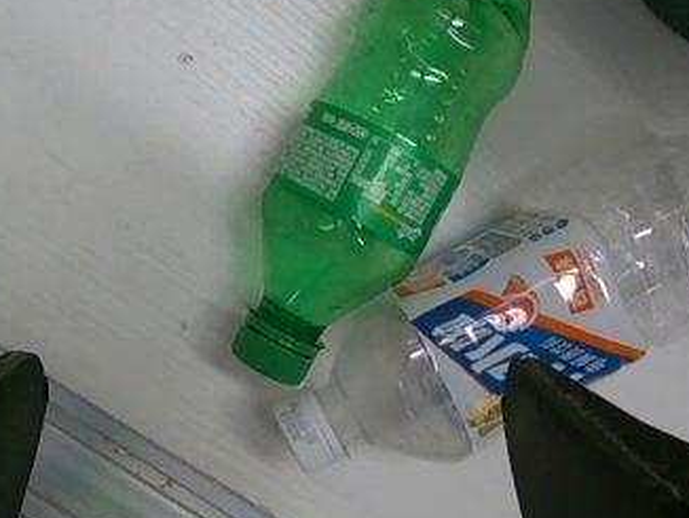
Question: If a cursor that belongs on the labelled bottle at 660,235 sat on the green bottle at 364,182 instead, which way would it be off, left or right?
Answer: left

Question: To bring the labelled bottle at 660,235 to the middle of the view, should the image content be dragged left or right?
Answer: left

